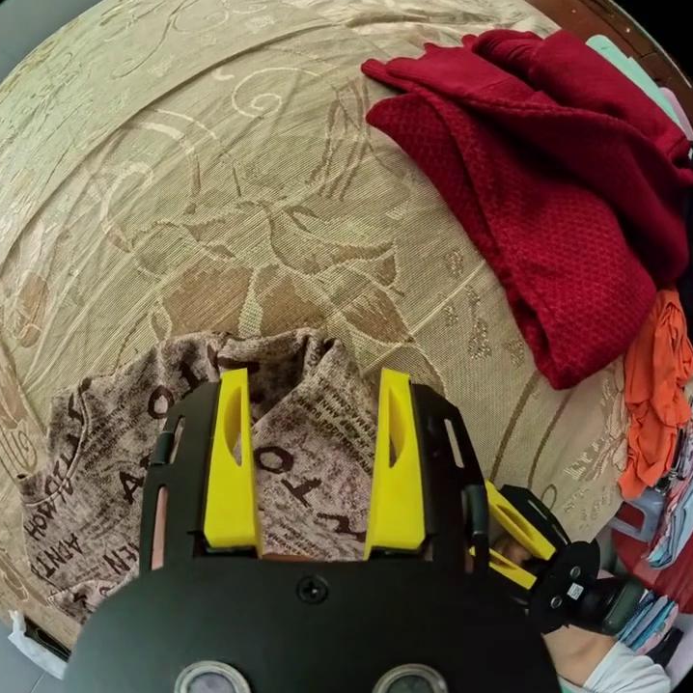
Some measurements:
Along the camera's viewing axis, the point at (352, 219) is 0.219 m out.
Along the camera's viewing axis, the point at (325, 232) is 0.215 m out.
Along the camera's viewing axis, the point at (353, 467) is 0.196 m out.
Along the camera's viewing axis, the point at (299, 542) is 0.203 m out.
